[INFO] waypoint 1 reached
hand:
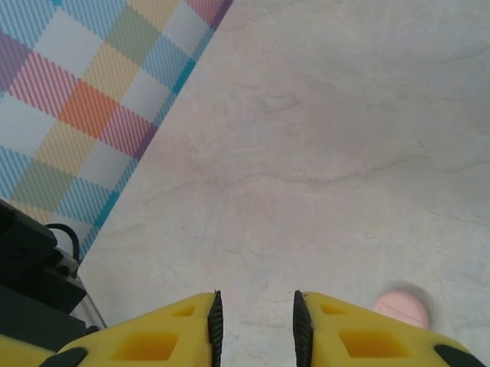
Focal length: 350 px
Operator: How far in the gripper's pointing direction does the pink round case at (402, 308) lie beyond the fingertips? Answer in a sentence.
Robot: The pink round case at (402, 308) lies ahead of the gripper tips, along the gripper axis, by 15.5 cm.
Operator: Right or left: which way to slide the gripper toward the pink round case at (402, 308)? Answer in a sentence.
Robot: To bring the tool in line with the pink round case at (402, 308), nudge it right.
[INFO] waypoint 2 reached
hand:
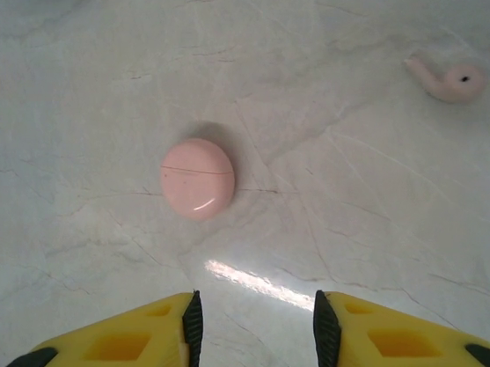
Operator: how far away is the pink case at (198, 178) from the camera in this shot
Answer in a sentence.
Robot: The range from the camera to the pink case at (198, 178) is 19.6 cm.
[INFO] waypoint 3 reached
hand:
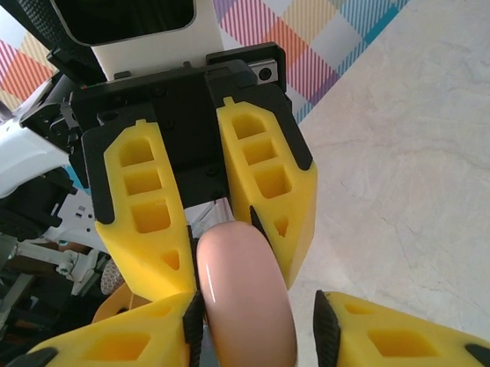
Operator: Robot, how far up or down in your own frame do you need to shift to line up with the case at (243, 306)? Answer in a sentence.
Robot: The TCP, moving up or down in the tool frame to center on the case at (243, 306), needs to go 1.3 cm up.
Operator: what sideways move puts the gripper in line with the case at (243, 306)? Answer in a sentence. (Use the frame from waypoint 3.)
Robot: The lateral move that lines the hand up with the case at (243, 306) is 0.3 cm to the left.
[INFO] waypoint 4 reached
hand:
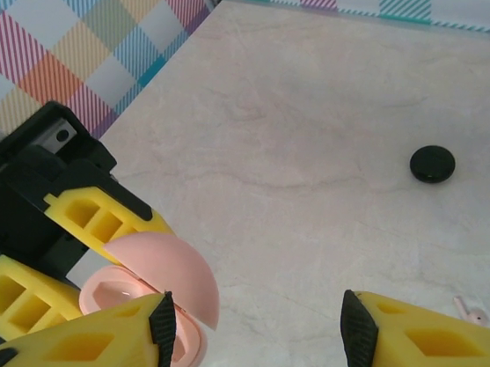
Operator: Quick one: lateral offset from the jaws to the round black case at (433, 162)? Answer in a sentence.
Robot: The off-center distance of the round black case at (433, 162) from the gripper centerline is 21.4 cm to the right.
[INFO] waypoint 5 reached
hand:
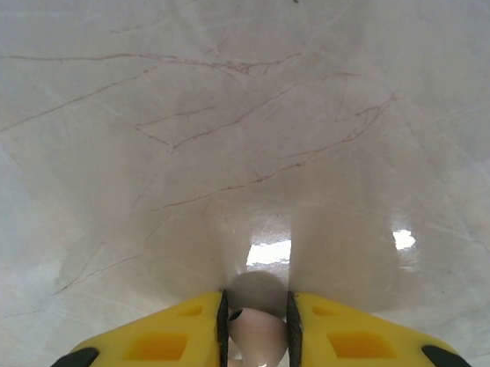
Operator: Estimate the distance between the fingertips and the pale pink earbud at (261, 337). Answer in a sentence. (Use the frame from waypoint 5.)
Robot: Measured at the fingertips, my distance to the pale pink earbud at (261, 337) is 0.8 cm.
